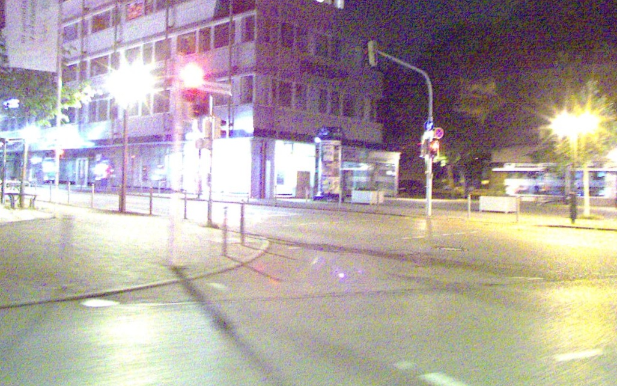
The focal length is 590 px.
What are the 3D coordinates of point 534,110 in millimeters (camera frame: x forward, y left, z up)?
(41453, -14751, 5304)

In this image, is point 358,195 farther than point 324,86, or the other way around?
point 324,86

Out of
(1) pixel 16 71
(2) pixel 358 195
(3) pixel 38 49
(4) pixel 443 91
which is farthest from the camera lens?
(4) pixel 443 91

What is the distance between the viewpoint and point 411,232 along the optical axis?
54.5ft

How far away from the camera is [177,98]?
31.4 ft

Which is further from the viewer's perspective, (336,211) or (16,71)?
(336,211)

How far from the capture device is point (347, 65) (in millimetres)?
41318

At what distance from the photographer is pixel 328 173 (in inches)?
1349

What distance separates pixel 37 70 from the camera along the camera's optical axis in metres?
17.7

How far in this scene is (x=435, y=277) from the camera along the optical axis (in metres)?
9.49

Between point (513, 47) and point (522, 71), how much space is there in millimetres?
19080

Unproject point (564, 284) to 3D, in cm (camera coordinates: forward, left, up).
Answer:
(929, -366, -127)

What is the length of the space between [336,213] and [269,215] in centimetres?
316

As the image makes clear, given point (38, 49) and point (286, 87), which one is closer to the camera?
point (38, 49)

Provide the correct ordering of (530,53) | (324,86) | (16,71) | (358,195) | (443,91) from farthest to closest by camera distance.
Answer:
1. (530,53)
2. (443,91)
3. (324,86)
4. (358,195)
5. (16,71)

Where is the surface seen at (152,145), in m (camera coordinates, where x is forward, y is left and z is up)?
(43.89, 11.91, 3.47)

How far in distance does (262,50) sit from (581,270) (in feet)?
87.3

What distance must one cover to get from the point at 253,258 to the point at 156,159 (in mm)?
34603

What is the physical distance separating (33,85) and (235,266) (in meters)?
12.8

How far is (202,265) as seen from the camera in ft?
31.2

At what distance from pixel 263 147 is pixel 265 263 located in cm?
2638

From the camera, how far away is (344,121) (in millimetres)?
41209

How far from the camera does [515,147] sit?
50566 millimetres
